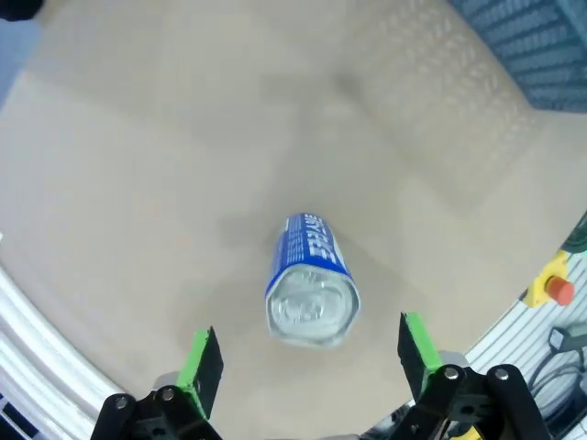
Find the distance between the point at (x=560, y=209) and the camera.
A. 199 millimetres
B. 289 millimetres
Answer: B. 289 millimetres
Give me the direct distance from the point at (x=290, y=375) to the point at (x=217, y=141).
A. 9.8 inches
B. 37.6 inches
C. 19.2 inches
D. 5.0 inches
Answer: A. 9.8 inches
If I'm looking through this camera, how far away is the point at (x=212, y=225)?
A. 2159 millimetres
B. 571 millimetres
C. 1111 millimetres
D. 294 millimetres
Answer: D. 294 millimetres
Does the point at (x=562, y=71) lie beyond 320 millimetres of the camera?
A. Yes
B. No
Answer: B. No
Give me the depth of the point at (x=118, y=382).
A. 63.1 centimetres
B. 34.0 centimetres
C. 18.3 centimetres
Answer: B. 34.0 centimetres
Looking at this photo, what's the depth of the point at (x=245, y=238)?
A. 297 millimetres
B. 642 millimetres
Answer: A. 297 millimetres
